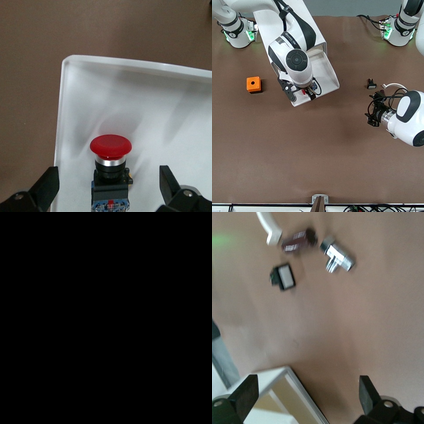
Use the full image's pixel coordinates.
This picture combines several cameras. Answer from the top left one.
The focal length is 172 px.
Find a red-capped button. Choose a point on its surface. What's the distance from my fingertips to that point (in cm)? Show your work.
Where the fingertips would meet: pixel (109, 169), depth ≈ 16.4 cm
Red-capped button: pixel (110, 147), depth ≈ 16.2 cm
Ahead = object depth - fingertip depth = 16.2 - 16.4 = -0.2 cm
Right of the fingertips ≈ 0.1 cm
Down from the fingertips ≈ -2.1 cm
Total distance = √(ahead² + right² + down²) = √((-0.2)² + 0.1² + (-2.1)²) = 2.1 cm
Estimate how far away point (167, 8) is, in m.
0.30
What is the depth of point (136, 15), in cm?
29.5
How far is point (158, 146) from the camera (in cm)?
19.2
